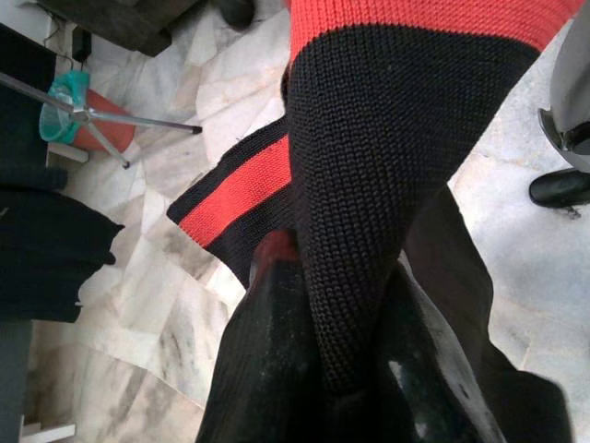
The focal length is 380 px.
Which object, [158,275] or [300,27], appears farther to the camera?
[158,275]

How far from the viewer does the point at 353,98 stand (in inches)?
2.32

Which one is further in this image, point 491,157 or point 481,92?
point 491,157

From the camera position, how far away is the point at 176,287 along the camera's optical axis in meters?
1.15

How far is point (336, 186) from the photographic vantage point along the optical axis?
0.06 m

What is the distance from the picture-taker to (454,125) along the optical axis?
0.204 feet

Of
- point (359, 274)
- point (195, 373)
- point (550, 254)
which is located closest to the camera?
point (359, 274)

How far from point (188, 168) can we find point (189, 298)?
0.42 metres

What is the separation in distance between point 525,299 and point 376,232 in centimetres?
76.5

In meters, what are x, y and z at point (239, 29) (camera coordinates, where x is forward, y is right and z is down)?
(1.252, -0.202, -0.640)

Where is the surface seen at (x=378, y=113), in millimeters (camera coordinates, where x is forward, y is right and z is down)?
(58, 13, -17)

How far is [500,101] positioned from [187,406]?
3.839 feet

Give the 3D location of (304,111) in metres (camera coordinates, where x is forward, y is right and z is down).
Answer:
(0.062, 0.001, -0.018)

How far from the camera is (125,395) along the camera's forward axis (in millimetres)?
1168

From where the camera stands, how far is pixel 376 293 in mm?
58

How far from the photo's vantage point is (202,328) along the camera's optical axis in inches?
41.76

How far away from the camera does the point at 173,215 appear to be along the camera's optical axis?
120 millimetres

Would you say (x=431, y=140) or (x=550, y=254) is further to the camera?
(x=550, y=254)

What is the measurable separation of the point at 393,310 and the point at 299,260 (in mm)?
19

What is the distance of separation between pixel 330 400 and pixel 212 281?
3.473 feet

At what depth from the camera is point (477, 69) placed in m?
0.06

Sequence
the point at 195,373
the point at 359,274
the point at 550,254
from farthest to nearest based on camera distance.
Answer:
the point at 195,373, the point at 550,254, the point at 359,274

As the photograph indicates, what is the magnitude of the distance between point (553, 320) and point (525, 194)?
0.24m
